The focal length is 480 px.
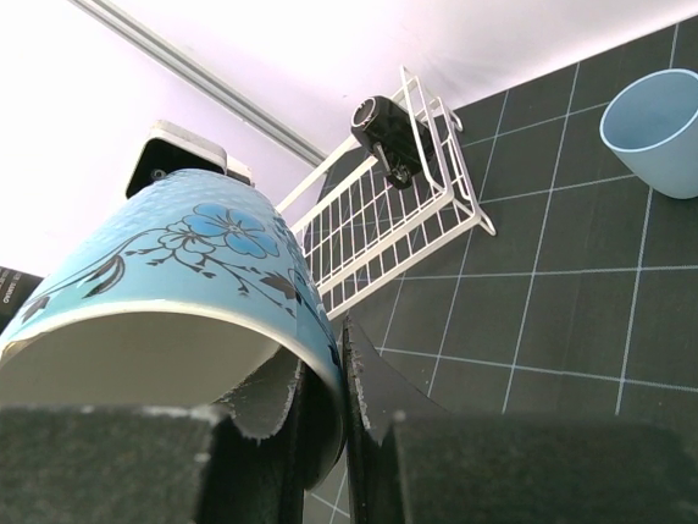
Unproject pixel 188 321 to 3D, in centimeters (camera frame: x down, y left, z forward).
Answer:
(1.9, 5.0, 14.6)

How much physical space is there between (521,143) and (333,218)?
37.9 centimetres

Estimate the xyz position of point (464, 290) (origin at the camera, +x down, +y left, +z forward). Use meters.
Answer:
(0.036, -0.145, 0.606)

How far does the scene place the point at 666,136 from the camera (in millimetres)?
444

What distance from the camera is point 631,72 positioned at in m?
0.559

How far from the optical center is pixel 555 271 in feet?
1.703

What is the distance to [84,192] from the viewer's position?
782 millimetres

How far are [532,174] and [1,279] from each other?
1.837ft

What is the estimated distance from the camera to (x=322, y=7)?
0.698 m

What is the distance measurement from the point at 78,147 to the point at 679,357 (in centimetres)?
86.1

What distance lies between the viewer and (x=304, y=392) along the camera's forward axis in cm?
10.0

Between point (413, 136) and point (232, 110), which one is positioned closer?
point (413, 136)

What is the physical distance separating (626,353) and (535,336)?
3.63 inches

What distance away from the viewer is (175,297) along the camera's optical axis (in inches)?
3.38

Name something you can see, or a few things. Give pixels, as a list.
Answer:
- light blue tumbler [668,130]

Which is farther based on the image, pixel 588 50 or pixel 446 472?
pixel 588 50

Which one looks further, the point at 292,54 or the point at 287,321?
the point at 292,54

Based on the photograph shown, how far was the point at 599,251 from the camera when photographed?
49.3 centimetres
